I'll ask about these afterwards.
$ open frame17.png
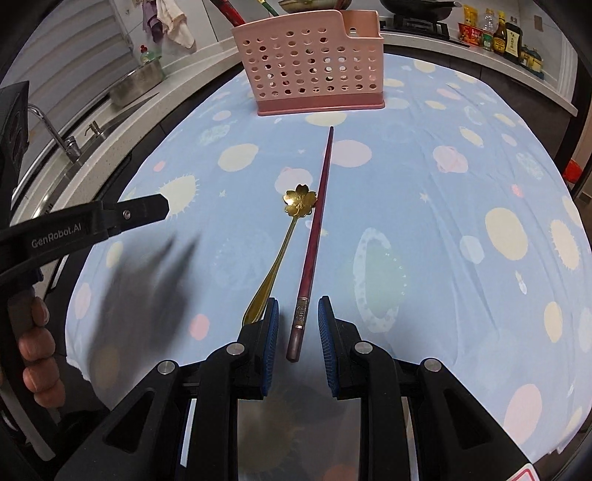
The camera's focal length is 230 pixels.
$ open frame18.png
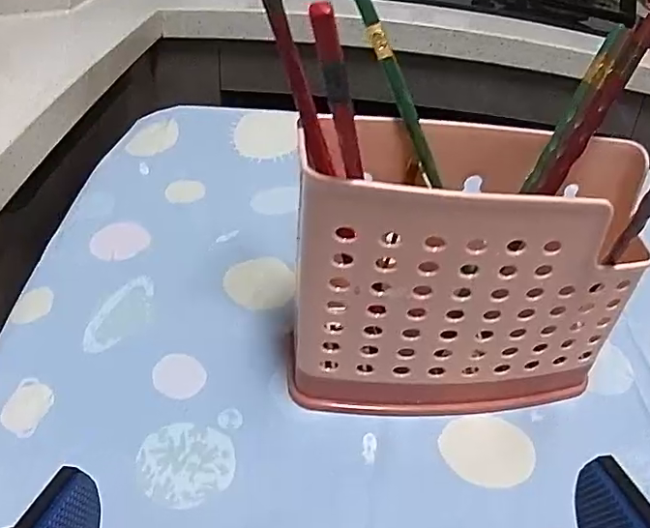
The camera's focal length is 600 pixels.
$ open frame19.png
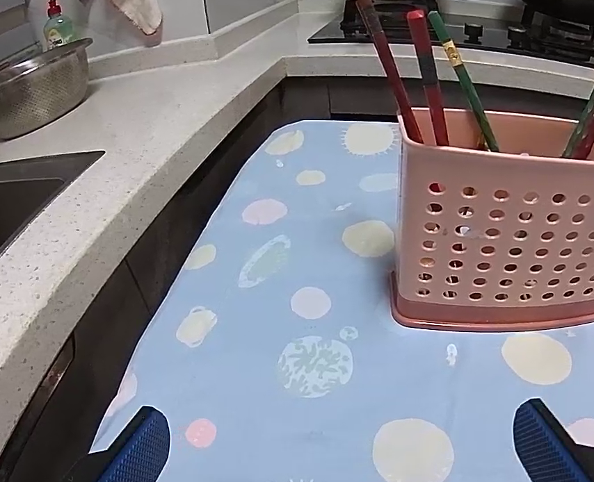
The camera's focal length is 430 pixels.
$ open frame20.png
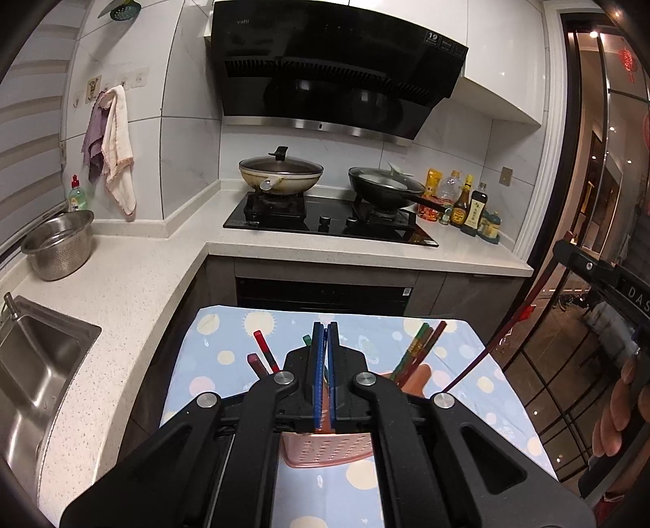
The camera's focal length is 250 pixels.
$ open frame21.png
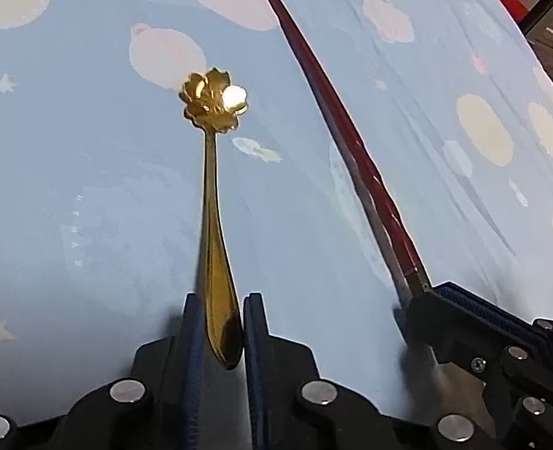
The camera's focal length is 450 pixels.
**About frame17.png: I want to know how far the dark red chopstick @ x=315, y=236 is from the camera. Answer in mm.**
Approximately 167 millimeters.

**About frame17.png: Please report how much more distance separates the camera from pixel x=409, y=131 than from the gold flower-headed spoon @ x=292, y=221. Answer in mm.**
Roughly 37 millimeters.

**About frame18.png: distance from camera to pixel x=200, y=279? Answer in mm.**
Approximately 390 millimeters.

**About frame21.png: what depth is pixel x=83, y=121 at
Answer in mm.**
About 149 millimeters.

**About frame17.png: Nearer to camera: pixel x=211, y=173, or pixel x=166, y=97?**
Closer: pixel x=211, y=173

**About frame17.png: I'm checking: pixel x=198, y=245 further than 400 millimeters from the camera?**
No.

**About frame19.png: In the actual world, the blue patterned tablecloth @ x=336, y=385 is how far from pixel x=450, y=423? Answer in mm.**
Looks like 79 millimeters.

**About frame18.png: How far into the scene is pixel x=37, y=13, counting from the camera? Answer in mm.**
Close to 704 millimeters.

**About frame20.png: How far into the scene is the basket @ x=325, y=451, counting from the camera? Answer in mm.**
Depth: 230 millimeters.

